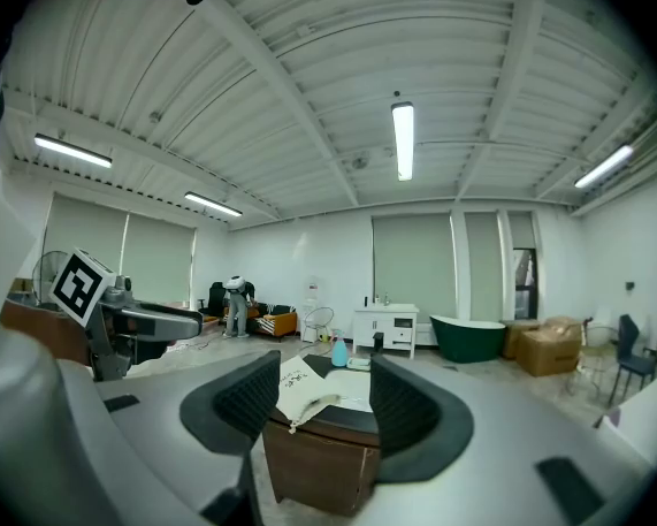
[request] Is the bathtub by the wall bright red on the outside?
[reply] No, it's dark green on the outside.
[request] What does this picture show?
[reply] A fisheye view of a large white room with a gripper's jaws over a dark brown table holding a pale cloth-like item and a spray bottle, with a bathtub, boxes, a sofa and a person in the background.
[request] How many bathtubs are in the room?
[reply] One bathtub.
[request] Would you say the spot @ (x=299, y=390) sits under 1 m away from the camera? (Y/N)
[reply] Y.
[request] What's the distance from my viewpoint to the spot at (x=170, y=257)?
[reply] 3.25 m.
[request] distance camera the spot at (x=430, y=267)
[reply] 2.91 m.
